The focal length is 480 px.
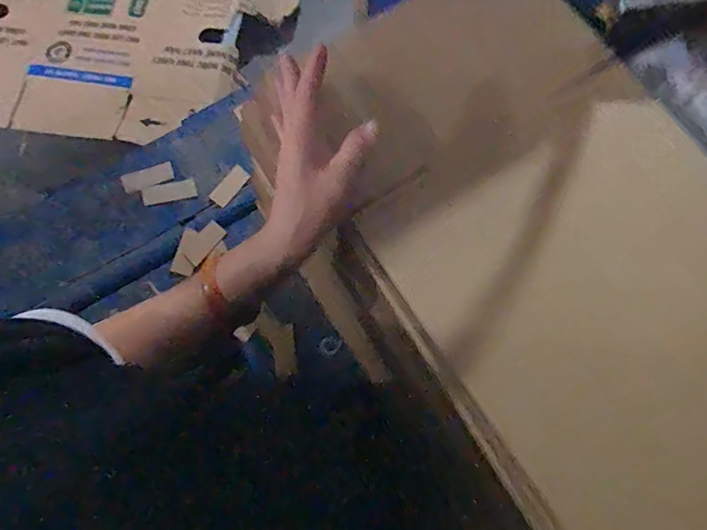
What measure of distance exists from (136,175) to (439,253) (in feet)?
2.090

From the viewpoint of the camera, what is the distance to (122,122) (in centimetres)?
125.5

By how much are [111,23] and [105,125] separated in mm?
264

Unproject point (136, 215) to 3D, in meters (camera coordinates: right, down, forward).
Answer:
(-0.371, -0.086, 0.831)

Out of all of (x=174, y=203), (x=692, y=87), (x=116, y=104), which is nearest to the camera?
(x=692, y=87)

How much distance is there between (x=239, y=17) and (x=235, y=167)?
70.3 cm

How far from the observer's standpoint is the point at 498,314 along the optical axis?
1.225 feet

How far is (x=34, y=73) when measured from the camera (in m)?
1.205

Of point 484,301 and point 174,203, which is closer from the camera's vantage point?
point 484,301

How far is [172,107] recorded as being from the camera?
4.219 ft

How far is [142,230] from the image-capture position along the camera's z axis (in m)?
0.830

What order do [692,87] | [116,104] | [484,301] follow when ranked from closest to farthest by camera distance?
[484,301] → [692,87] → [116,104]

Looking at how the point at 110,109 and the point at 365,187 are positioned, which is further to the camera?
the point at 110,109

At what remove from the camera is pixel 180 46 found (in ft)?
4.213

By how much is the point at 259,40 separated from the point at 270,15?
13.0cm

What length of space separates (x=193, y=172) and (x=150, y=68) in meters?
0.627

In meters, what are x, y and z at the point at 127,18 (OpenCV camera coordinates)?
(-0.588, -0.644, 1.267)

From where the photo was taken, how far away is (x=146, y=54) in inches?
50.03

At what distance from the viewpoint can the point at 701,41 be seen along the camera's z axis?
405 millimetres

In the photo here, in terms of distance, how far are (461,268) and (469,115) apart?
13.4 centimetres

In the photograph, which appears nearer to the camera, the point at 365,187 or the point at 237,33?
the point at 365,187

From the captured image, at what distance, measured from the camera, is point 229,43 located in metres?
1.296

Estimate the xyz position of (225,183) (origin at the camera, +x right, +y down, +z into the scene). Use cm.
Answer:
(-21.6, -13.9, 82.2)
